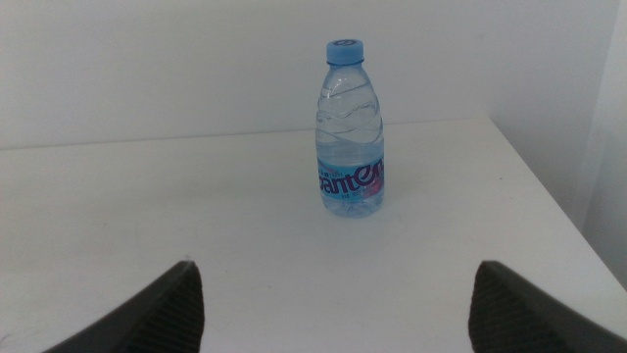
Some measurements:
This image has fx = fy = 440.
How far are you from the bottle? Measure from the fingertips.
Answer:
The gap from the gripper tips to the bottle is around 28.4 centimeters.
